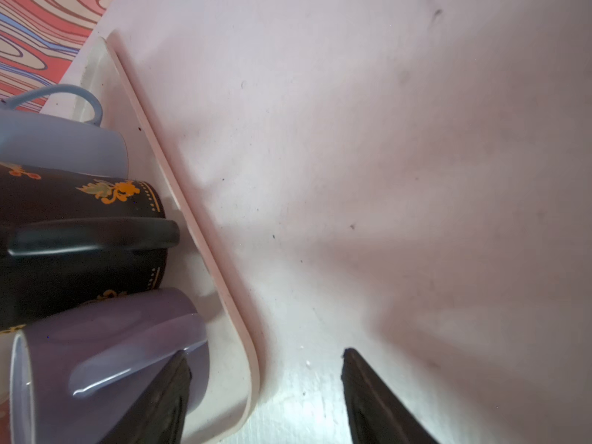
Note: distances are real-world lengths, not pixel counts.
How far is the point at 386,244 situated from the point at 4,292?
190mm

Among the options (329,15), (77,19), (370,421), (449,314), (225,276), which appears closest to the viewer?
(370,421)

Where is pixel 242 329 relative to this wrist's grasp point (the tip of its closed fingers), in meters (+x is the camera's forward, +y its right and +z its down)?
(0.051, -0.018, 0.010)

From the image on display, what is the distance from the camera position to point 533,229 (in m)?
0.09

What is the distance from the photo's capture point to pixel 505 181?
9.2 centimetres

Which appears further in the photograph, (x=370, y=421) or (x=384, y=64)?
(x=384, y=64)

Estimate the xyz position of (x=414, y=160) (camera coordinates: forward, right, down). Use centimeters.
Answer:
(10.5, 4.5, -2.3)

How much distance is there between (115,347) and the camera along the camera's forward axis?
0.12m

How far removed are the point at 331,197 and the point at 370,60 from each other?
0.06m

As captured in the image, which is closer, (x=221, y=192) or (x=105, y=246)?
(x=105, y=246)

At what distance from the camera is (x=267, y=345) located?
0.459ft

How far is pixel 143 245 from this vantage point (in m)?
0.14

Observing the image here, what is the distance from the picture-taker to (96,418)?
0.338 feet

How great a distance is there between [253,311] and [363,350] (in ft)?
0.20

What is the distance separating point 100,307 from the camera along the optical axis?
137 millimetres

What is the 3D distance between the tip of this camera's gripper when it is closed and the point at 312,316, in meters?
0.04

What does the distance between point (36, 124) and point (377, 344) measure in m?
0.28

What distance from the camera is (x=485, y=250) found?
0.310 feet

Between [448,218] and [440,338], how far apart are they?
0.136 ft

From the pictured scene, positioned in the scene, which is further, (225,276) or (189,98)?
(189,98)

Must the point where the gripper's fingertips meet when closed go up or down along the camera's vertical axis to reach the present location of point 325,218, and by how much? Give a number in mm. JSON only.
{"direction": "up", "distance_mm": 52}

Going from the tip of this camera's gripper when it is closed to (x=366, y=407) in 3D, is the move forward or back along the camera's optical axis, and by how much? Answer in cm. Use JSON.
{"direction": "back", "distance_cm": 1.7}

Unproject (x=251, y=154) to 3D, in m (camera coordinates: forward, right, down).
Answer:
(0.145, -0.028, -0.038)

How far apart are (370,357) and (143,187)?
19.0 centimetres

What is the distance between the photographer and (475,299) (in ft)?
0.31

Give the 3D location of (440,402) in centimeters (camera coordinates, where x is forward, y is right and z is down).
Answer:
(10.0, 5.2, 6.2)

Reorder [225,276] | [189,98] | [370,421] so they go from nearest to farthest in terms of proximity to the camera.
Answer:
[370,421], [225,276], [189,98]
